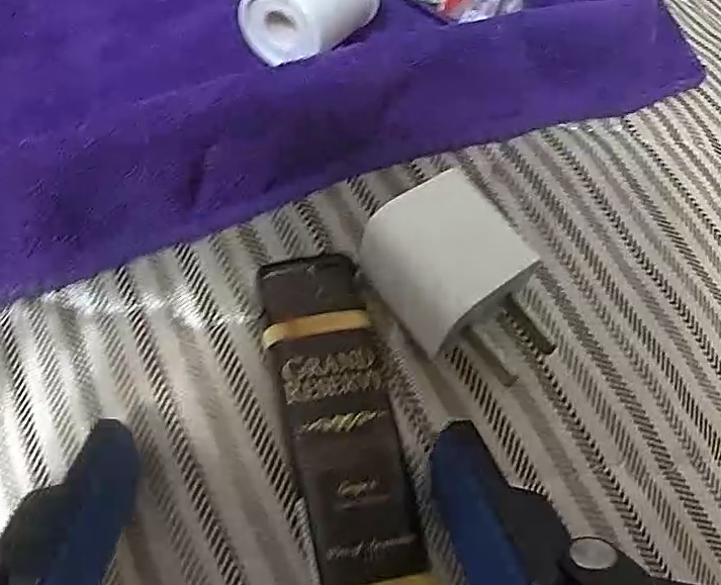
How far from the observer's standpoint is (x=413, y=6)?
0.650 feet

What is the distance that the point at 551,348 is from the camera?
0.434 feet

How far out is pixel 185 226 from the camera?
141mm

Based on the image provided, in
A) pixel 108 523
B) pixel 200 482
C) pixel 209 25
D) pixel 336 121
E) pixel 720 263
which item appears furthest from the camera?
pixel 209 25

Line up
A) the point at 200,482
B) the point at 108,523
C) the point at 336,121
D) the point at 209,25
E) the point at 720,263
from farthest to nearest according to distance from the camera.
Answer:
the point at 209,25 > the point at 720,263 > the point at 336,121 > the point at 200,482 > the point at 108,523

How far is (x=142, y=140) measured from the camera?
0.12 m

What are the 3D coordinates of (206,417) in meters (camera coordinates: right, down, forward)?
(-0.032, 0.026, 0.125)

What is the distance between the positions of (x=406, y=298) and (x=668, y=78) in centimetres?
13.9

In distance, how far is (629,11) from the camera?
0.520ft

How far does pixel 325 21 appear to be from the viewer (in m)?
0.16

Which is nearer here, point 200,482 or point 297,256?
point 200,482

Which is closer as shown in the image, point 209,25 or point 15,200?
point 15,200

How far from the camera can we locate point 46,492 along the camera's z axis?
0.09 m

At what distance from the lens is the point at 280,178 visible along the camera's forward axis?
14.5cm

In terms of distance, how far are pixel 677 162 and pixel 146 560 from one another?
18.5 centimetres

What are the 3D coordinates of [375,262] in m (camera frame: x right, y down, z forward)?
(0.003, -0.006, 0.129)

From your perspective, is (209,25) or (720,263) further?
(209,25)

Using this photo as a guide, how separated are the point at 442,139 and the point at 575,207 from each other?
4.1 centimetres

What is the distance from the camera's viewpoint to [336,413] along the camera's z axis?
0.12m

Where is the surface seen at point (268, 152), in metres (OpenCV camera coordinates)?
(-0.020, -0.032, 0.137)

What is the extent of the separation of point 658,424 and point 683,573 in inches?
1.41

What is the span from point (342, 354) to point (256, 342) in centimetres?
2.2

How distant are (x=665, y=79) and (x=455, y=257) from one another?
12.7cm
